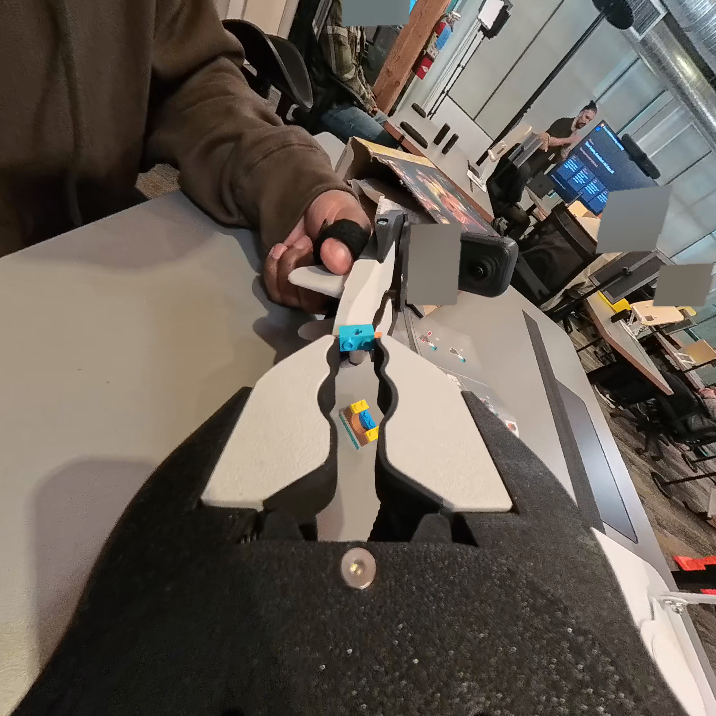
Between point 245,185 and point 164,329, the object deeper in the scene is point 245,185.
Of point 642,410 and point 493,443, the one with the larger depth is point 642,410.
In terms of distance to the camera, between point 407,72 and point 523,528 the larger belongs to point 407,72.
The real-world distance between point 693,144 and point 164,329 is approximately 775.7 cm.
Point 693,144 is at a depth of 470.1 cm.
